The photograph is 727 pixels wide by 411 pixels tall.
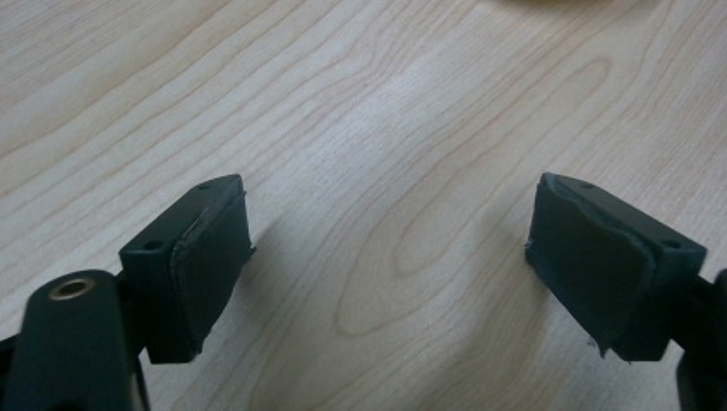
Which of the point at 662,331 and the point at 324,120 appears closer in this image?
the point at 662,331

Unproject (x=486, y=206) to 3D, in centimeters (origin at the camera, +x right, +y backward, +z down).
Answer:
(3.5, -10.7, 0.0)

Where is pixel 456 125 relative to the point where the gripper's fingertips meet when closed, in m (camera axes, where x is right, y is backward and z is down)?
(0.020, -0.007, -0.027)

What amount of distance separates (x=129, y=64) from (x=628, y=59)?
17.4cm

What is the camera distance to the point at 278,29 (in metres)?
0.135

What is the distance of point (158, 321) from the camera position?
0.213ft

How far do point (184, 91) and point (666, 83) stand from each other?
16.2cm

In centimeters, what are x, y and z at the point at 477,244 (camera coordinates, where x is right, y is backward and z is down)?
(3.2, -10.3, 1.1)

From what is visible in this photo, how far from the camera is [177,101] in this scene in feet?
0.405

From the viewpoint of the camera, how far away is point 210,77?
0.127 m

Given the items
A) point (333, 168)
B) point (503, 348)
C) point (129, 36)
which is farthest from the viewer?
point (129, 36)

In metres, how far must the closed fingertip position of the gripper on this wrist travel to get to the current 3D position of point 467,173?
0.024

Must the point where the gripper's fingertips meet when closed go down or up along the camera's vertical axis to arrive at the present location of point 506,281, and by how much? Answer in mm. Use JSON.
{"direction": "down", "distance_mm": 18}

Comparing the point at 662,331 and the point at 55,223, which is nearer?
the point at 662,331

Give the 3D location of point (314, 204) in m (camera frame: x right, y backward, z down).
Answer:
(-0.014, -0.108, 0.000)

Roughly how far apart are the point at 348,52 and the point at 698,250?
4.37 inches

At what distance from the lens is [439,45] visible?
0.430 feet

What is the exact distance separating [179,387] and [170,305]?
0.039 metres

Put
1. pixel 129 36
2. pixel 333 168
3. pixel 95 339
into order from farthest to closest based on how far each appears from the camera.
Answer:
pixel 129 36
pixel 333 168
pixel 95 339

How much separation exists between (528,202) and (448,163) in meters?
0.026

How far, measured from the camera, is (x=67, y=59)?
0.131m

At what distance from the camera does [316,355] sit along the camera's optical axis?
0.304 ft

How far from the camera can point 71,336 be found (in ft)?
0.168

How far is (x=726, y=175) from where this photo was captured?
0.110m

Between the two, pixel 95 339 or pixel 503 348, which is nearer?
pixel 95 339

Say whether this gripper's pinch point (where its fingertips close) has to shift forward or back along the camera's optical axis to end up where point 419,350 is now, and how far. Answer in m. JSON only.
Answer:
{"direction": "back", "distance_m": 0.019}
